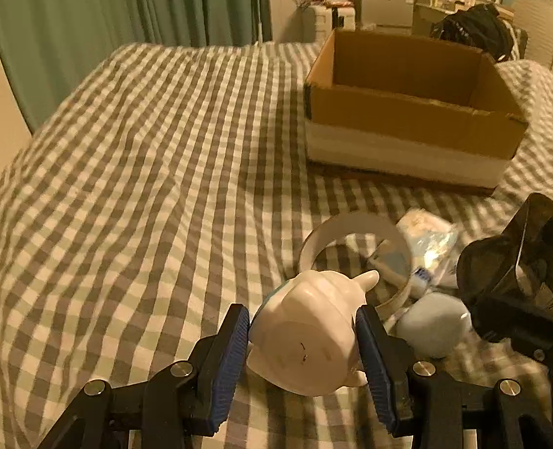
Which has the larger depth value, the open cardboard box located at (410, 112) or the pale blue soft ball located at (432, 325)?
The open cardboard box
What's the camera's distance to the checked bedspread located at (142, 195)?
Approximately 0.222 metres
Which is at less depth: the surface at (159, 65) or the light blue tissue pack located at (430, 239)?
The light blue tissue pack located at (430, 239)
